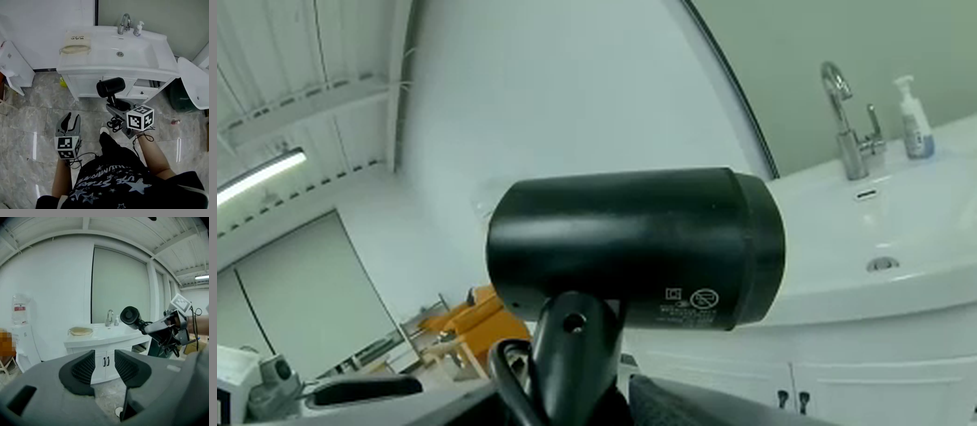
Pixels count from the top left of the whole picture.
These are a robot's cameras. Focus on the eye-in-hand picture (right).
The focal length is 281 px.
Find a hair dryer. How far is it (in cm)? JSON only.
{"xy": [633, 248], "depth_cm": 10.8}
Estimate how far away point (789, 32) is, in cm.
54.8
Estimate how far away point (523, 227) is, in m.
0.118
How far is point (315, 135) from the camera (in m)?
2.327
